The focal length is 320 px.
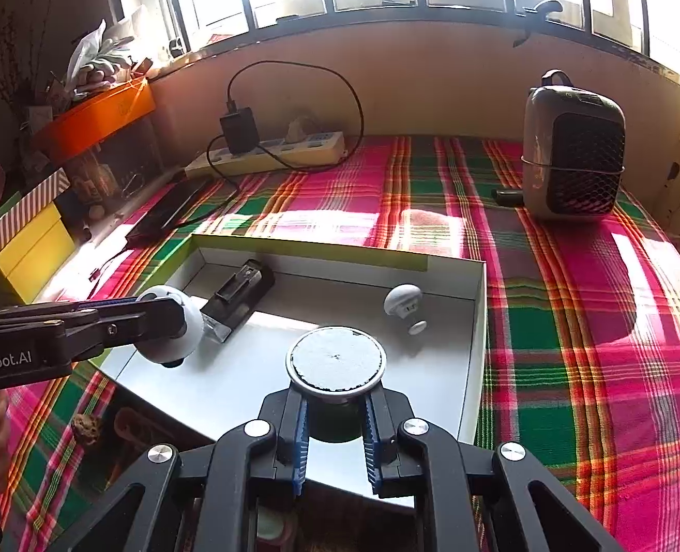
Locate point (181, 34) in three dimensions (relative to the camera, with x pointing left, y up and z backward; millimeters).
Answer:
(295, 465, -417)

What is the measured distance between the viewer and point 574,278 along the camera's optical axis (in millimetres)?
209

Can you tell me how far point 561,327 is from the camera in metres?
0.180

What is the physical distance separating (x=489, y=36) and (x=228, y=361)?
20.81 inches

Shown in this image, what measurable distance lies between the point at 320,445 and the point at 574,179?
11.57 inches

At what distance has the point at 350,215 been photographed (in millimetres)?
310

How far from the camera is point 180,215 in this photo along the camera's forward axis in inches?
14.54

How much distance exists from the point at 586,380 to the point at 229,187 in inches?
18.10

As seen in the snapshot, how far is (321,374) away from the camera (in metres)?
0.098

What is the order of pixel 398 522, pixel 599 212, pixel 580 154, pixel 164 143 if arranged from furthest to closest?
pixel 164 143 → pixel 599 212 → pixel 580 154 → pixel 398 522

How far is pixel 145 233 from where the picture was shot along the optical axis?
1.118ft

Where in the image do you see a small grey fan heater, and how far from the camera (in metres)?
(574,147), 0.204 metres

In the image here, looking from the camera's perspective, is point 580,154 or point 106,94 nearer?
point 580,154

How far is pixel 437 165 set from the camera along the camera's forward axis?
38.3 centimetres

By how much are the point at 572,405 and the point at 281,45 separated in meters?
0.579

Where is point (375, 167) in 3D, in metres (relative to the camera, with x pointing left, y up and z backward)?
(-0.046, 0.140, -0.393)

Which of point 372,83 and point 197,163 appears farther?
point 197,163

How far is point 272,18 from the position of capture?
400 millimetres
